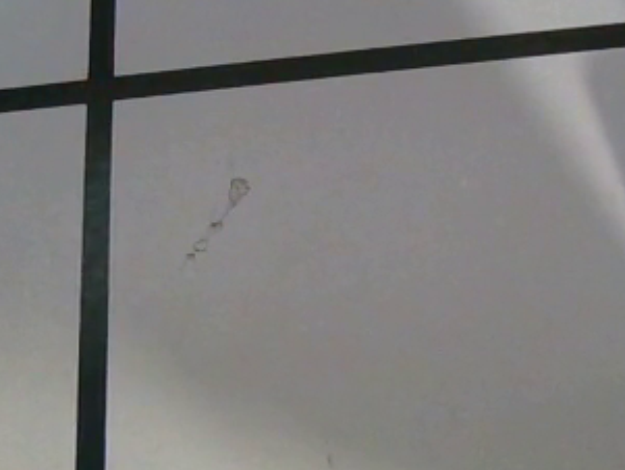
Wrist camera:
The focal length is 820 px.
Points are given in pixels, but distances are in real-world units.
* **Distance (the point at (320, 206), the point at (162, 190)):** 23 millimeters.
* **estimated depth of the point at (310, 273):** 111 millimeters.
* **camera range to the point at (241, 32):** 124 millimeters.
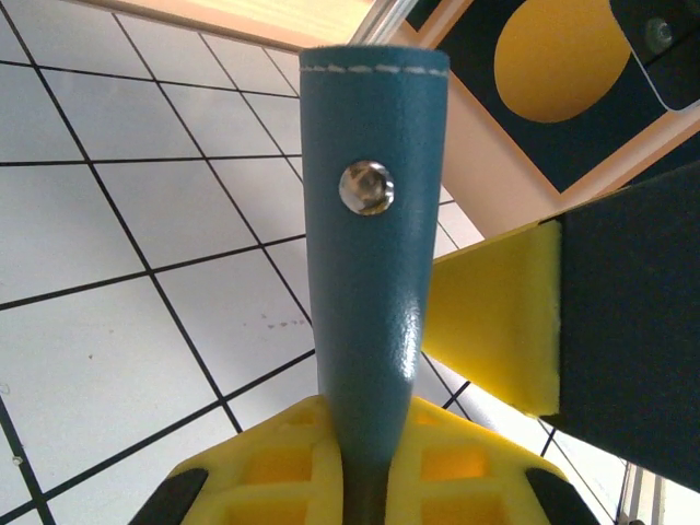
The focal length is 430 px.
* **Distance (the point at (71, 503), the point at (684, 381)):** 242 millimeters.
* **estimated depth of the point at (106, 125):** 344 millimeters.
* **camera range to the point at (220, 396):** 271 millimeters.
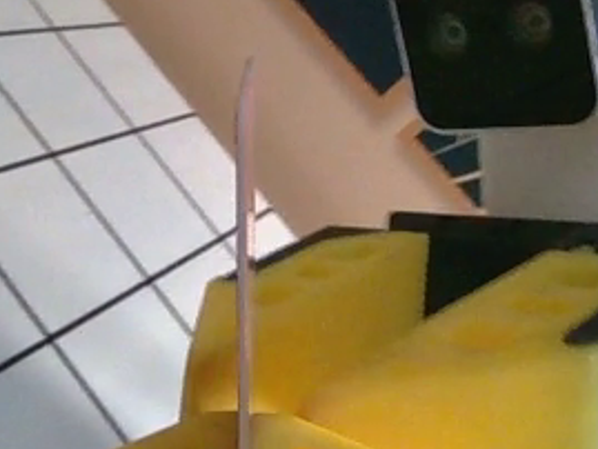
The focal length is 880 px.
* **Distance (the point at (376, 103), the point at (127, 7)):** 242 millimeters.
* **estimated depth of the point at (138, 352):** 490 millimeters.
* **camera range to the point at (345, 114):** 731 millimeters.
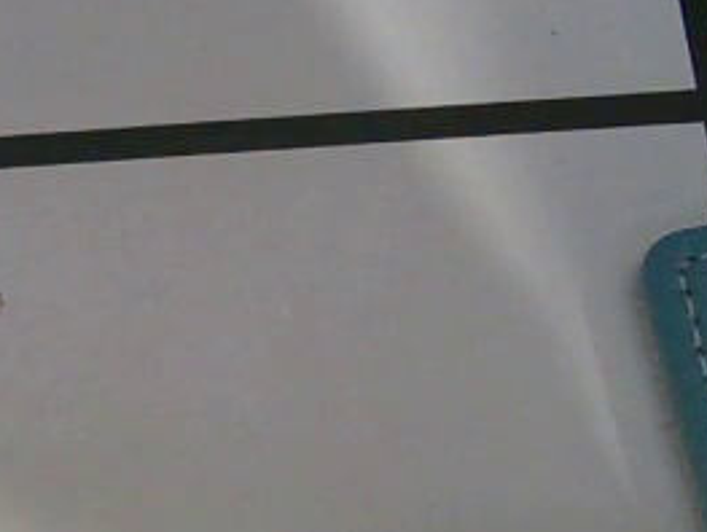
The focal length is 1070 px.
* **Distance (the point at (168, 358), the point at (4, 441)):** 19 millimeters.
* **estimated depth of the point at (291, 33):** 123 millimeters.
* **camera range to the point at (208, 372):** 108 millimeters.
